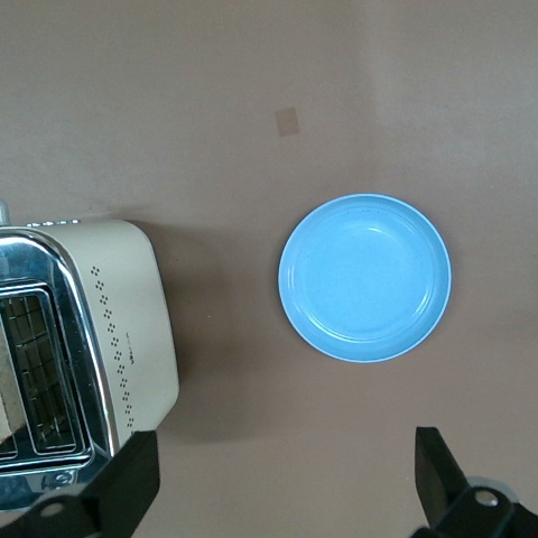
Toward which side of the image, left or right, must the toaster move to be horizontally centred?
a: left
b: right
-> b
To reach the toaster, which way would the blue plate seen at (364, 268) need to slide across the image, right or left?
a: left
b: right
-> a
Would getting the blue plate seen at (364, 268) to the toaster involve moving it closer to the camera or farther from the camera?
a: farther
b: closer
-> b
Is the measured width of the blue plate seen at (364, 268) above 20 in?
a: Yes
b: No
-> b
